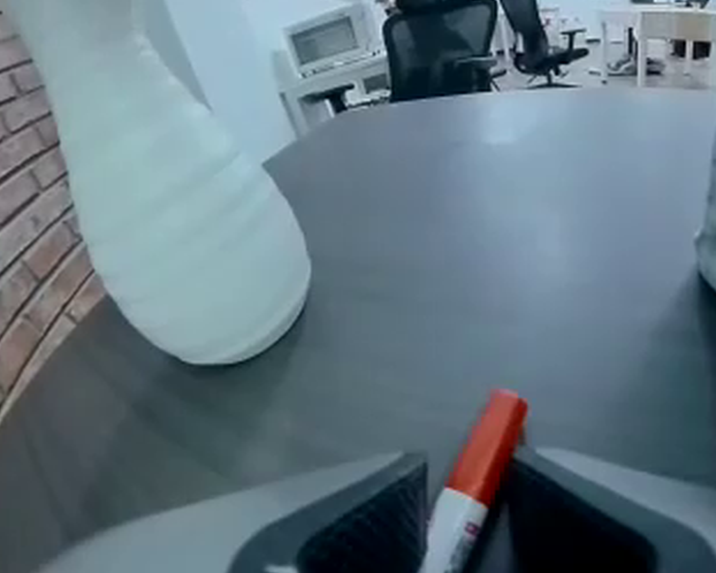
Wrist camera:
the spot at x=454, y=51 range from camera: 1.230 m
depth at the pen at x=445, y=555: 0.096 m
the spot at x=625, y=500 range from camera: 0.056 m
the spot at x=298, y=120 depth estimate: 1.688 m
the spot at x=689, y=337 depth (from camera): 0.101 m
